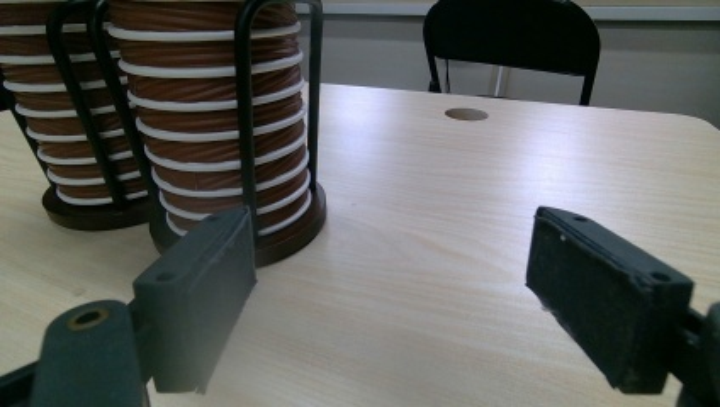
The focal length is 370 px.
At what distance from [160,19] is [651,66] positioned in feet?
5.250

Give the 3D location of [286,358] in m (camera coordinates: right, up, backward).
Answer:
(-0.030, -0.065, -0.153)

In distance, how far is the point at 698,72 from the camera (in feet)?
3.997

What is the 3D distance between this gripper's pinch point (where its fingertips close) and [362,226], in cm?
12.4

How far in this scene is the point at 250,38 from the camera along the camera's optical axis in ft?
0.489

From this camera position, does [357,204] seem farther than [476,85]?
No

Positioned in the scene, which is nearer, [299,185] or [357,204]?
[299,185]

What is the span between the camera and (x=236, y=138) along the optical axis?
17.1 centimetres

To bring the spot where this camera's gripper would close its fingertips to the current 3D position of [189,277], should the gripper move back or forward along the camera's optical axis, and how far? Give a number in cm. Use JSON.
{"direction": "back", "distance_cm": 4.5}

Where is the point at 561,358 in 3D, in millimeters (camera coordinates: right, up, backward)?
(84, -65, -152)

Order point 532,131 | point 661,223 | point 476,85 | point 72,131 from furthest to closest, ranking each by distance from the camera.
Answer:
point 476,85 → point 532,131 → point 661,223 → point 72,131

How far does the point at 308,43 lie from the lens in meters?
1.713

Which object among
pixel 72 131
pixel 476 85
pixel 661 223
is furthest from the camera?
pixel 476 85

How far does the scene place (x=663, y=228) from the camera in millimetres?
232

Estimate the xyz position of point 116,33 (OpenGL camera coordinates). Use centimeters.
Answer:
(-10.2, 7.2, -15.4)

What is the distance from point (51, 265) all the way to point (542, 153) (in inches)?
14.62

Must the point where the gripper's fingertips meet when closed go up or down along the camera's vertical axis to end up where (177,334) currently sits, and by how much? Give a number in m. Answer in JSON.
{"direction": "down", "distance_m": 0.017}

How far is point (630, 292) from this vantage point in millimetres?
67

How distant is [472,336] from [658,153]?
0.975 feet

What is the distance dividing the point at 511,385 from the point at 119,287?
0.191m

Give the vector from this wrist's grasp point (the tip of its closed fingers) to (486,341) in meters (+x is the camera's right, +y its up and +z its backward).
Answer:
(0.046, -0.054, -0.047)

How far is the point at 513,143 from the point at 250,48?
281 mm

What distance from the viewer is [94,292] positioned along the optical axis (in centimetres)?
18.7

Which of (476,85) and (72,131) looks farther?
(476,85)

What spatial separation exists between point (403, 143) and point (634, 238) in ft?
0.655

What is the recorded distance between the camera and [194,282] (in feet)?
0.223

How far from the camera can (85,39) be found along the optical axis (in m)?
0.195
